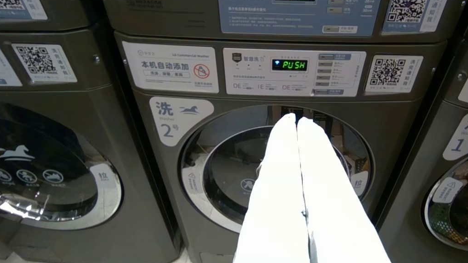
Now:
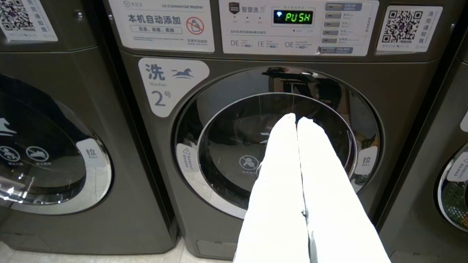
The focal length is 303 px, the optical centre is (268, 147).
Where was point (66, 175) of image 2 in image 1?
[78, 195]
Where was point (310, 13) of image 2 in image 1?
[305, 61]
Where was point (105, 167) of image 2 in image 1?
[116, 188]
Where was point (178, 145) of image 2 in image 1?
[184, 170]
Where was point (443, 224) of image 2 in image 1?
[431, 239]
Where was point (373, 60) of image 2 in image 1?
[362, 99]
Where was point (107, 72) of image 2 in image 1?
[120, 106]
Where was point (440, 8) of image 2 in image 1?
[421, 57]
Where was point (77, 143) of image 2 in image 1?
[90, 168]
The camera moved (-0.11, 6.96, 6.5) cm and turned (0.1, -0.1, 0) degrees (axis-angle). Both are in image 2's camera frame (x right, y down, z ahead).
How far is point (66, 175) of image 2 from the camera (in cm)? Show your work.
Same point in image 1: (78, 195)
Lens distortion: small
Without the rotation = (78, 195) rotated by (-0.1, 0.1, 0) degrees = (79, 195)
Shift in y = 195 - 175 = 20 px
Pixels from centre = 195 - 147 = 48 px
Depth = (focal length * move down - pixels from centre * move ahead) / shift = (303 * 6.96 - 48 * 6.5) / 20 = (2108.88 - 312) / 20 = 1796.88 / 20 = 89.8 cm
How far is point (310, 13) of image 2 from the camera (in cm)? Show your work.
Same point in image 1: (305, 61)
Lens distortion: small
Without the rotation = (305, 61) rotated by (-0.1, 0.1, 0) degrees = (306, 62)
Shift in y = 62 - 13 = 49 px
Pixels from centre = 62 - 147 = -85 px
Depth = (focal length * move down - pixels from centre * move ahead) / shift = (303 * 6.96 - (-85) * 6.5) / 49 = (2108.88 - (-552.5)) / 49 = 2661.38 / 49 = 54.3 cm
